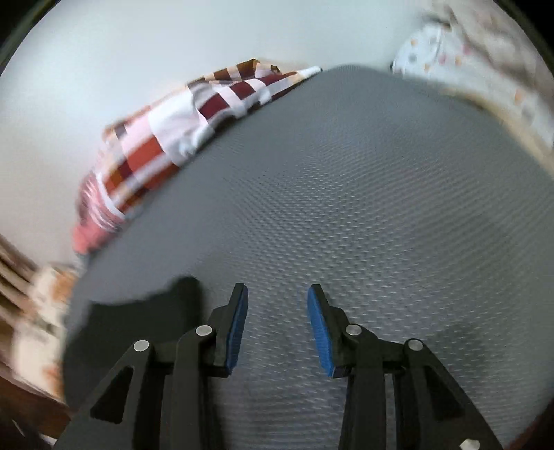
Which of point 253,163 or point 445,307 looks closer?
point 445,307

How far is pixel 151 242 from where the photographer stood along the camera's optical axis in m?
0.297

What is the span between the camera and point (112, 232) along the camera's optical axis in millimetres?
446

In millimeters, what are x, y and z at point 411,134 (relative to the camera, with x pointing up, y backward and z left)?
(103, -166, -139)

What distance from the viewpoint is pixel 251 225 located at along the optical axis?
0.206 m

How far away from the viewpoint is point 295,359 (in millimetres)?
122

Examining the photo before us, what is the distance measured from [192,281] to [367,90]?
1.124 ft

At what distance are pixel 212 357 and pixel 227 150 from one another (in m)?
0.320

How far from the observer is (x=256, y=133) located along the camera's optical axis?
307mm

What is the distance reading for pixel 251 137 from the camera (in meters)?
0.308

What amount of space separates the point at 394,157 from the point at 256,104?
1.013 feet

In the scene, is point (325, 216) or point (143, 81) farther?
point (143, 81)

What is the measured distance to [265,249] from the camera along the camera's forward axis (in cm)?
18.3

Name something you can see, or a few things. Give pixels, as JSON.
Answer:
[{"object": "pants", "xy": [139, 322]}]

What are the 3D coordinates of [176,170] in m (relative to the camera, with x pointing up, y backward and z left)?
(0.134, -0.390, 0.203)

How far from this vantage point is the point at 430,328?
0.299 ft

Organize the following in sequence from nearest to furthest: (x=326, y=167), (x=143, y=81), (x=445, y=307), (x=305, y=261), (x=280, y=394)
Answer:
(x=445, y=307)
(x=280, y=394)
(x=305, y=261)
(x=326, y=167)
(x=143, y=81)

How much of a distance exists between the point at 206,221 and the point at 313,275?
15.2cm
